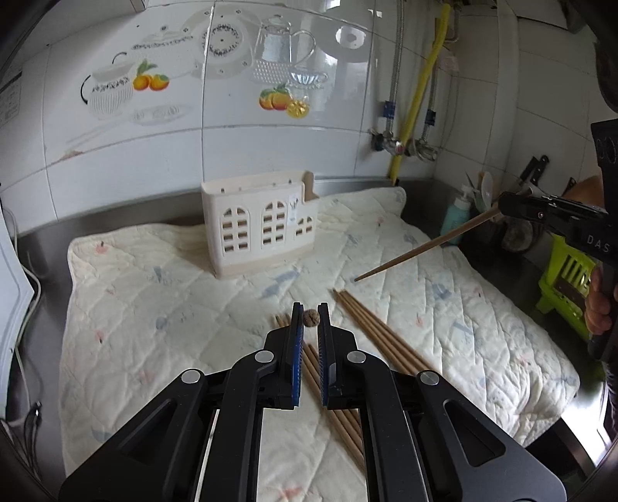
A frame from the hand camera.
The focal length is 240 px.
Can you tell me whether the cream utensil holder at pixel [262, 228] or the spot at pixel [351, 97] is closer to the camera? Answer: Going with the cream utensil holder at pixel [262, 228].
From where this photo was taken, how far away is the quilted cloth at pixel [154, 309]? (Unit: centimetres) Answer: About 28.1 cm from the camera.
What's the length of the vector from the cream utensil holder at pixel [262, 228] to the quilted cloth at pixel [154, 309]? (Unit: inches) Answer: Close to 8.1 in.
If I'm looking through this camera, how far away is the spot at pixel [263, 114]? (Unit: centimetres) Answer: Looks like 37.3 cm.
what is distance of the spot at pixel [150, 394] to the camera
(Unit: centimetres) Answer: It's about 18.0 cm away.
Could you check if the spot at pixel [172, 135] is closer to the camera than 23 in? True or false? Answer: True
